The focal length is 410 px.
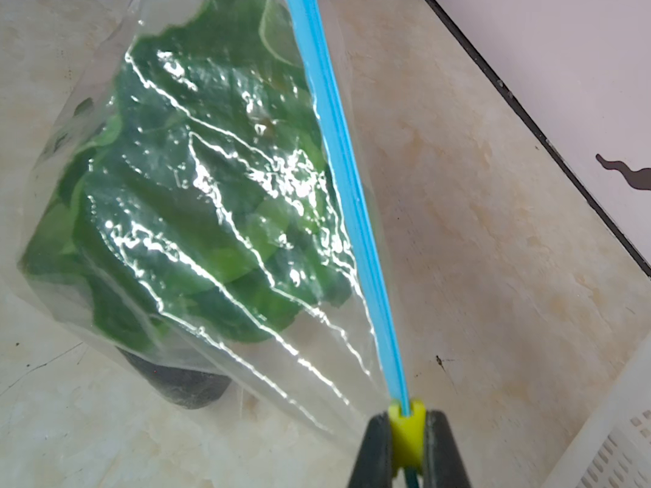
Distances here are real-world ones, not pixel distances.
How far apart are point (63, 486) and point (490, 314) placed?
12.99 inches

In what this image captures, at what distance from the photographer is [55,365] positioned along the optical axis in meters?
0.33

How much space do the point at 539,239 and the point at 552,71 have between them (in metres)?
0.25

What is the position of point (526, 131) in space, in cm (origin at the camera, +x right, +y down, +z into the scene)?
(28.5, -14.9, 52.4)

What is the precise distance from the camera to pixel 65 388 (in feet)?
1.06

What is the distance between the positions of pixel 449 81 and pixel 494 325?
0.35 meters

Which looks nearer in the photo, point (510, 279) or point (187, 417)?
point (187, 417)

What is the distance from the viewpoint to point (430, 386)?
1.122 feet

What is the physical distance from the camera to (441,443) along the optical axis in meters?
0.08

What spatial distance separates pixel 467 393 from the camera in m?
0.34

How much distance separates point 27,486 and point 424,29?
649mm

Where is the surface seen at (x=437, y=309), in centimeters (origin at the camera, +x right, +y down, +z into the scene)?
(10.7, 5.7, 37.7)

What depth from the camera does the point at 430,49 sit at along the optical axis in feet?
1.94

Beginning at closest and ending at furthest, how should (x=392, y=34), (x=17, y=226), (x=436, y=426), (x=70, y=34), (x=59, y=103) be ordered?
(x=436, y=426), (x=17, y=226), (x=59, y=103), (x=70, y=34), (x=392, y=34)

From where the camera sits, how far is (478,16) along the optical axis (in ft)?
2.00

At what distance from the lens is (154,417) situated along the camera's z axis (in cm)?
31.9

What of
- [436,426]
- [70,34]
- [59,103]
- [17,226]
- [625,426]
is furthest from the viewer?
[70,34]

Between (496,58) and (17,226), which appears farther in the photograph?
(496,58)

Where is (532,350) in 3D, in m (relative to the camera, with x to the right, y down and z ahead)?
(0.195, 0.095, 0.364)

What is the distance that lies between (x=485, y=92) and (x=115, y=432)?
54.9 cm

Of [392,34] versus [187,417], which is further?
[392,34]

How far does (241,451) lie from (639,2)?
22.55 inches

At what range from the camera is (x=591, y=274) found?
0.41 metres
